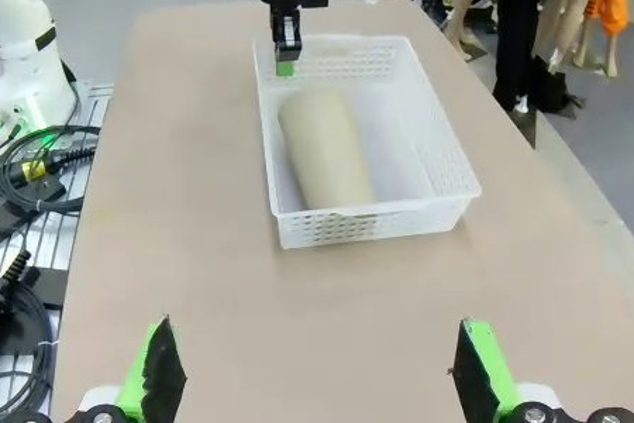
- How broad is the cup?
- I'd put it at 73 mm.
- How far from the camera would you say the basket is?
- Roughly 511 mm.
